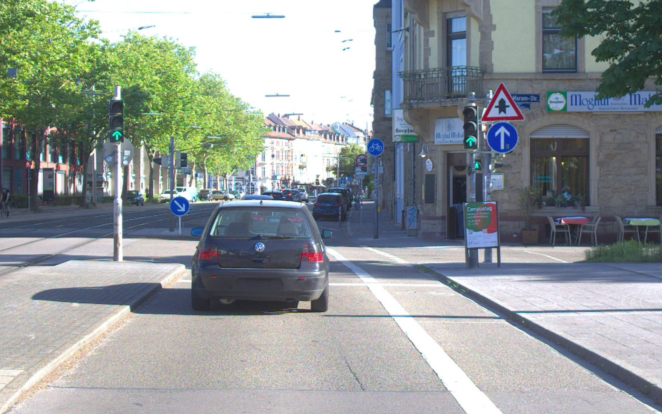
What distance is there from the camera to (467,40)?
41.1 metres

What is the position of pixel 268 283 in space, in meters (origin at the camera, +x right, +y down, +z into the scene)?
(-0.73, 0.88, 15.24)

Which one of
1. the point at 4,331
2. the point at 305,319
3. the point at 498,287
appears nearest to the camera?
the point at 4,331

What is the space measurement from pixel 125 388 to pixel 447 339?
4678 mm

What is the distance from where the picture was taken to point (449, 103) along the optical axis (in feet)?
131

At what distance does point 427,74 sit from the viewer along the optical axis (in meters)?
47.6

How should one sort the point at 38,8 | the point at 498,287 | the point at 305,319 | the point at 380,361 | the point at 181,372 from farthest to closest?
the point at 38,8, the point at 498,287, the point at 305,319, the point at 380,361, the point at 181,372

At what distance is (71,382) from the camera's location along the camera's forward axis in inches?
411

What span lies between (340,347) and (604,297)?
6.60 metres

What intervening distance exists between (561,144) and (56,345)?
30.0 metres

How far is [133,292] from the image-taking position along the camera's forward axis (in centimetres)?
1816

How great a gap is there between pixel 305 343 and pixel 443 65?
95.3ft

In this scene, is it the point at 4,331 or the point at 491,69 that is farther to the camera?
the point at 491,69

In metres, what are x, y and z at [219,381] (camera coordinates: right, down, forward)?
(-0.90, 1.40, 10.57)

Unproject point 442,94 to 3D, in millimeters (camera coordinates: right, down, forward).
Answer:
(3535, -3523, 41490)

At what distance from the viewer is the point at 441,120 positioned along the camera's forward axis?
41593mm

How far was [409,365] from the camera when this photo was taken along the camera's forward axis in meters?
11.7

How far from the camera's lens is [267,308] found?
50.8 feet

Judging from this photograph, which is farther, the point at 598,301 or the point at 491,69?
the point at 491,69

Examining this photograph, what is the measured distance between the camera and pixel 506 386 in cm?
1056

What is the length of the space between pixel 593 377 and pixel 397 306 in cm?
683

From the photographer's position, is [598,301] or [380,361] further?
[598,301]

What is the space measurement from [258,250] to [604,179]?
2608 cm
